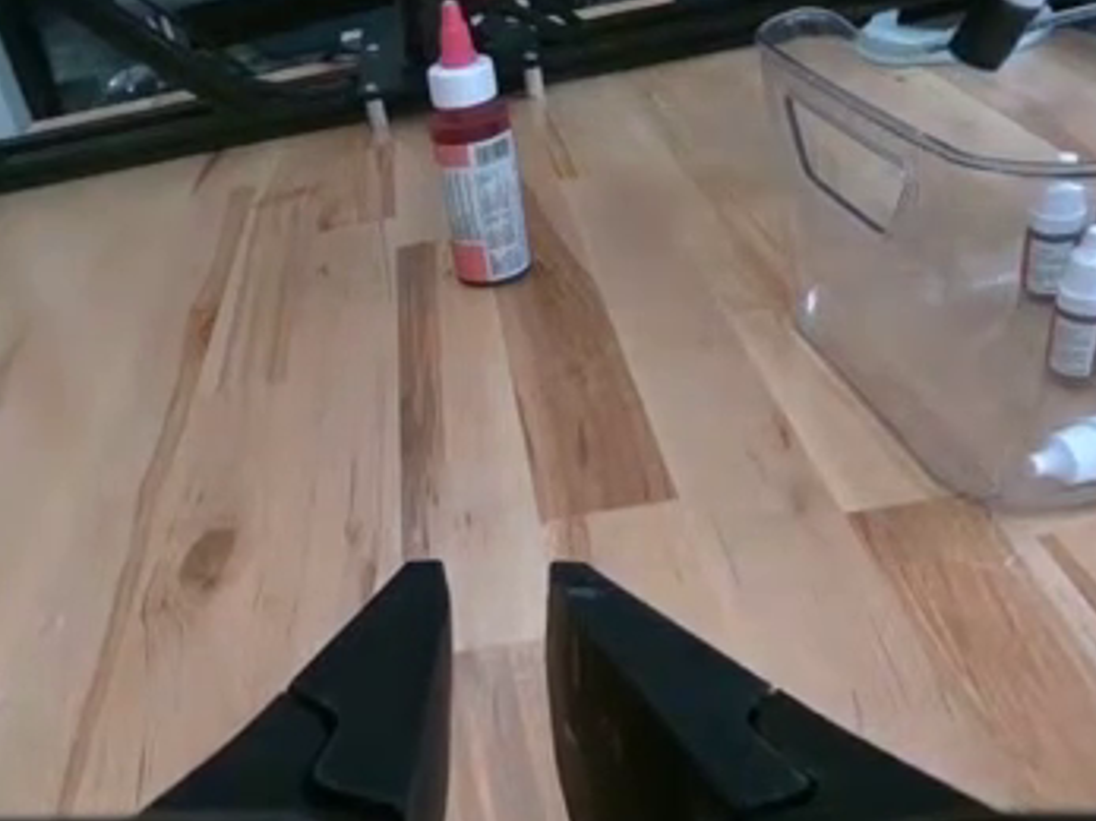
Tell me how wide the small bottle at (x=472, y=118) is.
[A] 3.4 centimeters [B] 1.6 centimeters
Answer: A
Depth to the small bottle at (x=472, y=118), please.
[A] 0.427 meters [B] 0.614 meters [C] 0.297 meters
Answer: A
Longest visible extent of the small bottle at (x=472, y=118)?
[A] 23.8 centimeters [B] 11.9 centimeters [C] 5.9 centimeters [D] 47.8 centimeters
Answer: B
